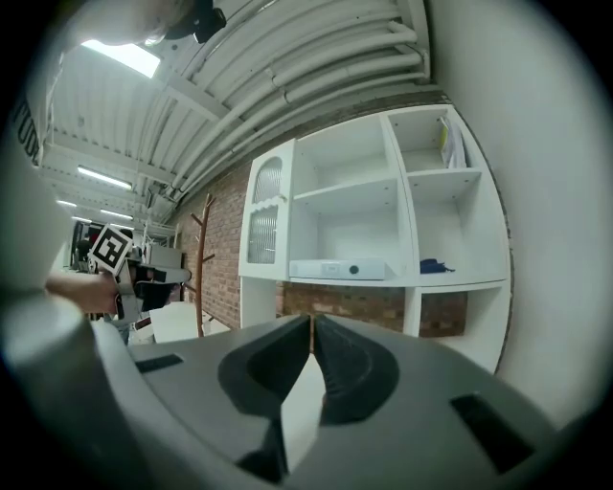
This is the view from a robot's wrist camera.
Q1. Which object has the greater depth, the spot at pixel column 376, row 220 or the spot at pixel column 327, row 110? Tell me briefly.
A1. The more distant is the spot at pixel column 327, row 110.

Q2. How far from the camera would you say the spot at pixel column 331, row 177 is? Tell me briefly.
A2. I'd say 76.7 cm.

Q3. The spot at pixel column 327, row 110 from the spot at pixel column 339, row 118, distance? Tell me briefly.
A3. Roughly 20.2 cm in a straight line.

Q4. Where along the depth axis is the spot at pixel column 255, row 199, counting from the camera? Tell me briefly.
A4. I'd say 67.9 cm.

